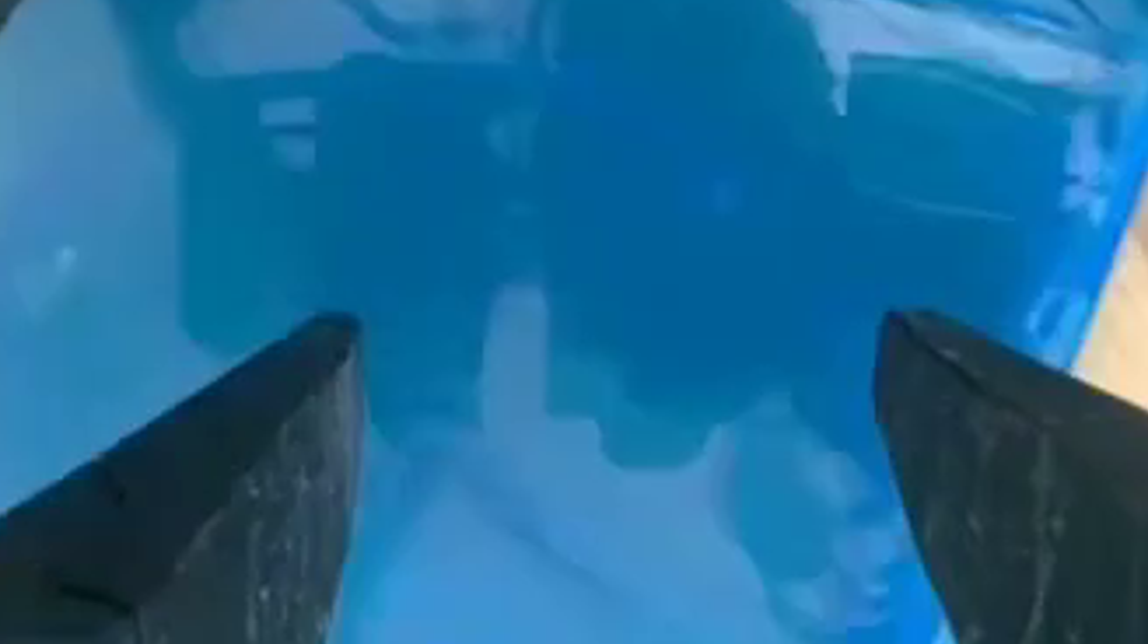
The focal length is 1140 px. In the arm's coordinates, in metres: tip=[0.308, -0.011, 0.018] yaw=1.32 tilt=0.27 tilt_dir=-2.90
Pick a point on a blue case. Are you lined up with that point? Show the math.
Blue case: at (547, 187)
Spot straight below the gripper: (625, 322)
Error right in the image ~ -0.008 m
Error up in the image ~ 0.016 m
Image right, in the arm's axes = (cos(yaw), sin(yaw)) = (cos(1.32), sin(1.32)) = (0.248, 0.969)
Image up, in the arm's axes = (-sin(yaw), cos(yaw)) = (-0.969, 0.248)
Move = error right * image right + error up * image up = -0.008 * (0.248, 0.969) + 0.016 * (-0.969, 0.248) = (-0.017, -0.004) m
Goal = tip + move = (0.308, -0.011) + (-0.017, -0.004) = (0.291, -0.015) m
Length of the move = sqrt((-0.017)**2 + (-0.004)**2) = 0.017 m
Lined up (within 0.02 m)? 0.017 < 0.02, so yes
